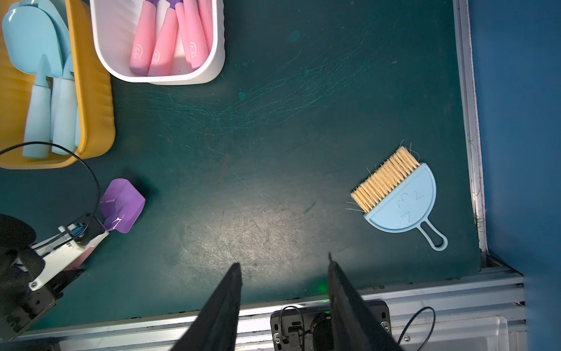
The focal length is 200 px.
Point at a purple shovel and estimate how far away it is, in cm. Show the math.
Location: (121, 204)
Edges: (102, 196), (137, 217)
Span in pixels = sqrt((137 - 102)**2 + (217 - 196)**2) = 41 px
Real span ~ 6.8 cm
Distance from the camera = focal length * real span / span in pixels = 200 * 6.8 / 41 = 33.2 cm
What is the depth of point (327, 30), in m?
0.30
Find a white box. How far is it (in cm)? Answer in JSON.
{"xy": [115, 15], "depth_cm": 28.0}
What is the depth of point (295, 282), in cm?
34.0
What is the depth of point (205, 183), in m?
0.33
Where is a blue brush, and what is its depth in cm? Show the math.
Location: (394, 196)
Edges: (376, 170), (447, 246)
Span in pixels = sqrt((447 - 376)**2 + (246 - 170)**2) = 104 px
Real span ~ 16.5 cm
Distance from the camera = focal length * real span / span in pixels = 200 * 16.5 / 104 = 31.7 cm
